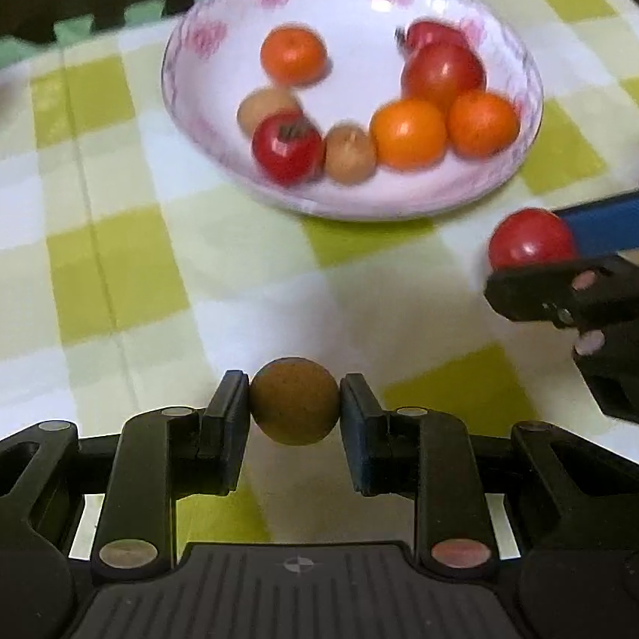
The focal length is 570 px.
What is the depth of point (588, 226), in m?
0.17
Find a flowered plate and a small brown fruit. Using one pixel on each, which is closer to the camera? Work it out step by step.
Flowered plate: at (360, 41), depth ≈ 29.8 cm
Small brown fruit: at (295, 401), depth ≈ 14.4 cm
Compare the depths: 14.4 < 29.8
Answer: small brown fruit
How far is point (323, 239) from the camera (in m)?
0.24
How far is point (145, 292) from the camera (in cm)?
22.6
